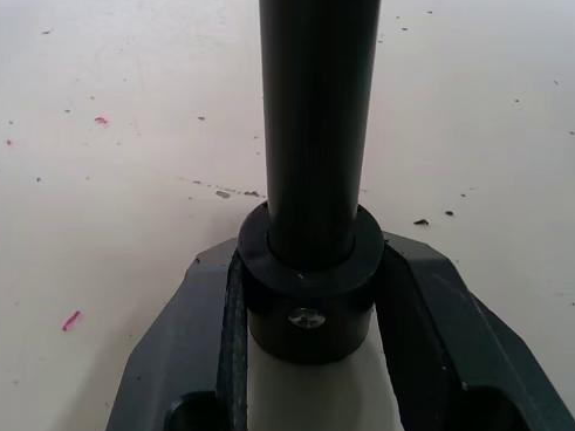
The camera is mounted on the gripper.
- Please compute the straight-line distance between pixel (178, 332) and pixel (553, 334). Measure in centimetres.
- approx 9 cm
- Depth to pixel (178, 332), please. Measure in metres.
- 0.07 m, roughly.
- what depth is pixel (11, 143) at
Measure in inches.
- Depth: 6 in.
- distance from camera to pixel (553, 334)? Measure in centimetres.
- 11 cm, roughly.
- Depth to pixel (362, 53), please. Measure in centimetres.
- Roughly 6 cm from the viewpoint.
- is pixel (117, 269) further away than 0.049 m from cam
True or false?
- True.
